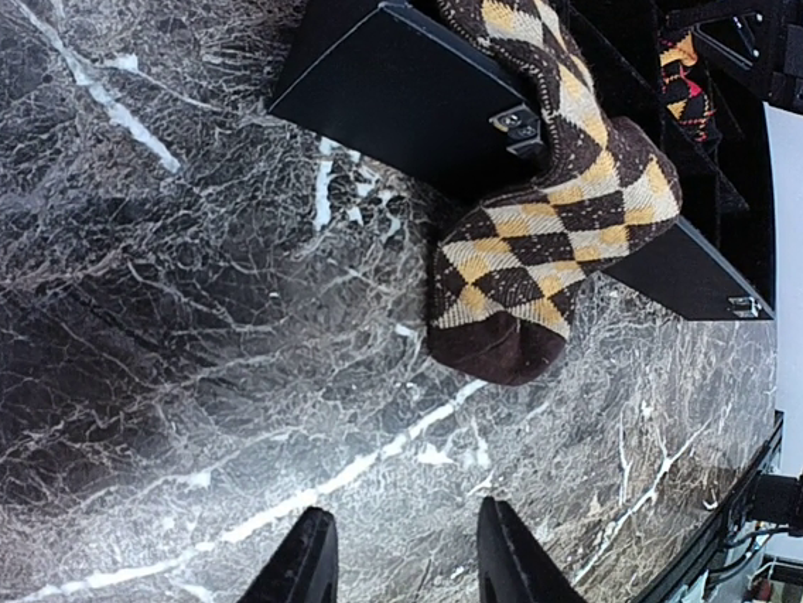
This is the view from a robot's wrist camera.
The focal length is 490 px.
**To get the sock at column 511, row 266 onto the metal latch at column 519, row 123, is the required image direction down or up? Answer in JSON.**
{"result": "up"}

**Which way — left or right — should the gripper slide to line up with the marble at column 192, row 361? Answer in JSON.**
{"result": "left"}

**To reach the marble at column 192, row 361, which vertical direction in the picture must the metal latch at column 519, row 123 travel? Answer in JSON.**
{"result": "down"}

